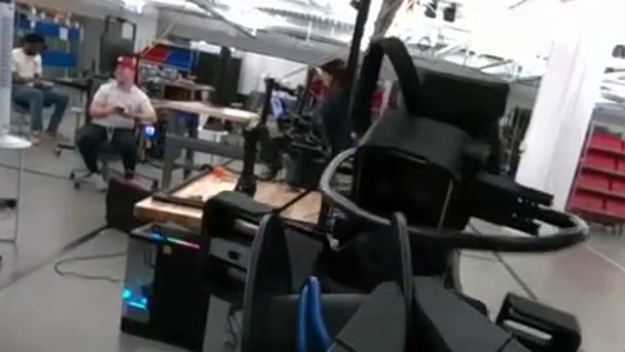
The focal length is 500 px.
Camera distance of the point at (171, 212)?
210.1 centimetres.

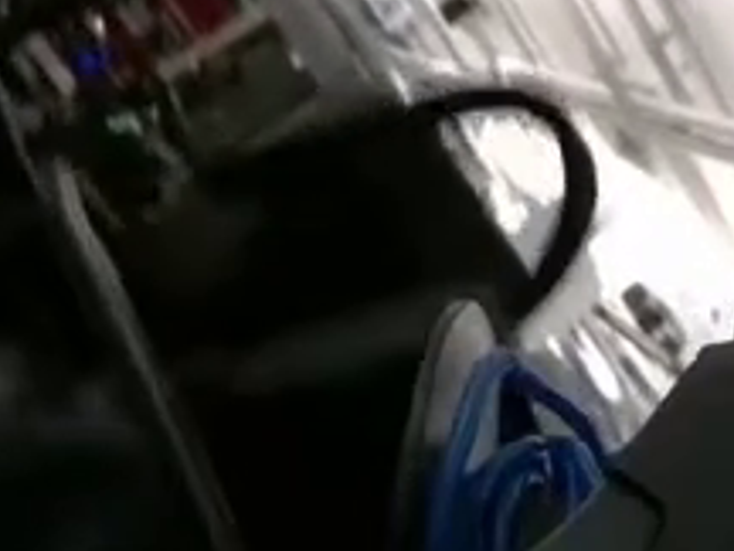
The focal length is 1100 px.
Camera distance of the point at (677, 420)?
8.1 centimetres.

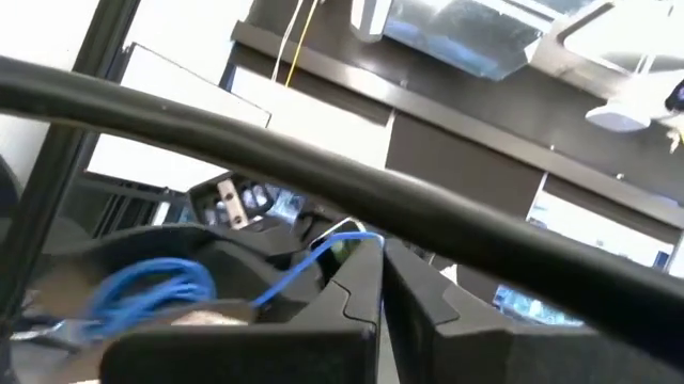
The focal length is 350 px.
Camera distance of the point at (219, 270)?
15.0 centimetres.

